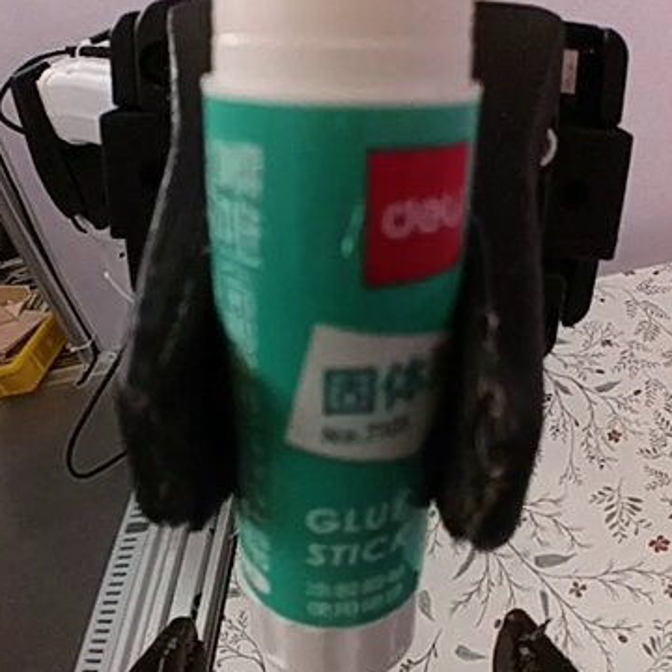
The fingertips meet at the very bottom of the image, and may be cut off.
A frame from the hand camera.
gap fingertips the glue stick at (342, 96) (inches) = 3.4
